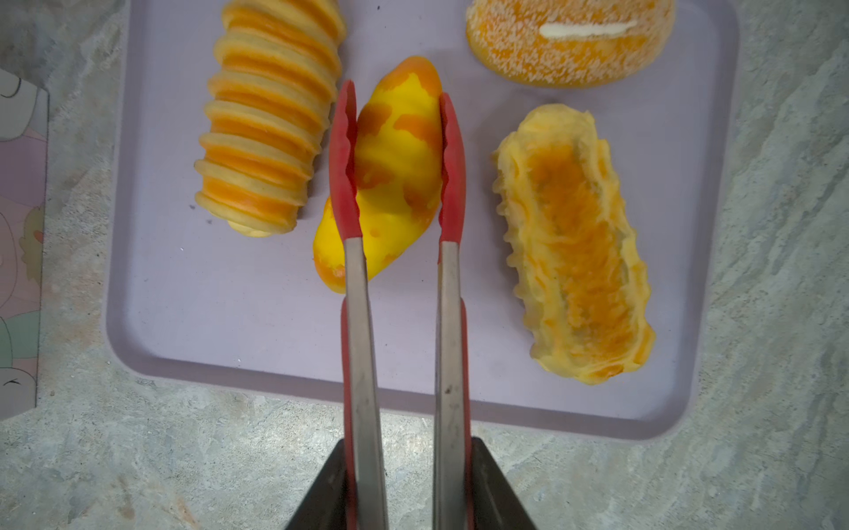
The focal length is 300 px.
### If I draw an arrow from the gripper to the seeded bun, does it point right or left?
right

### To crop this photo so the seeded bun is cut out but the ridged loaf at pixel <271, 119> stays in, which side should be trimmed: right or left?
right

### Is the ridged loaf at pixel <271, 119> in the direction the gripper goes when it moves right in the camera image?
no

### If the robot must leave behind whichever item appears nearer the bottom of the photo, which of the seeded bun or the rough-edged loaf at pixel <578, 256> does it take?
the seeded bun

